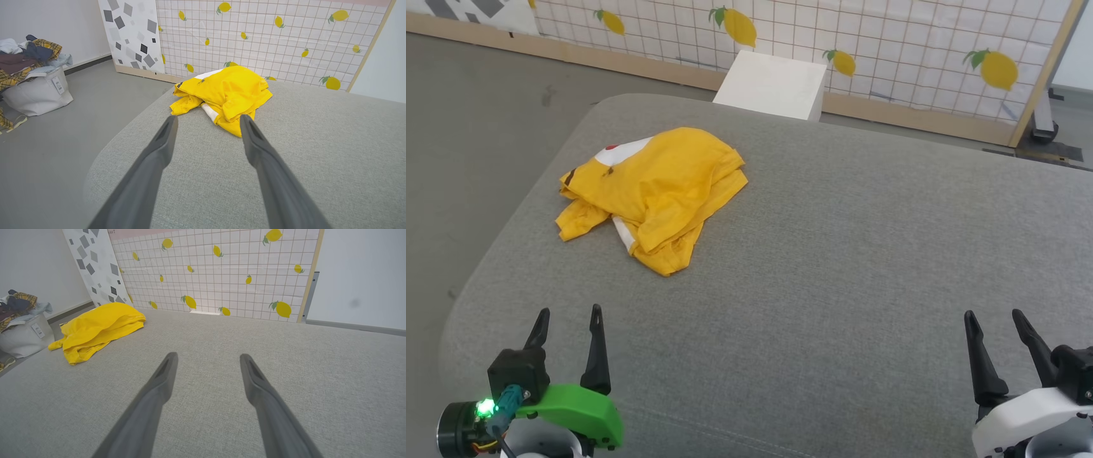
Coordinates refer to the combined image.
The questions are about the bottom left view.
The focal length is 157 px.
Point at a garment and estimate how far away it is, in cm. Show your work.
Location: (98, 327)
Edge pixels: (62, 349), (133, 307)
Size in the image = sqrt((133 - 62)^2 + (349 - 307)^2) = 82 px
Real size ≈ 19.5 cm
Depth = focal length * real size / size in the image = 157 * 19.5 / 82 = 37.3 cm
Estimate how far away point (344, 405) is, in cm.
20.6
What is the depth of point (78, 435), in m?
0.221
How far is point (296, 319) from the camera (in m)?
0.860
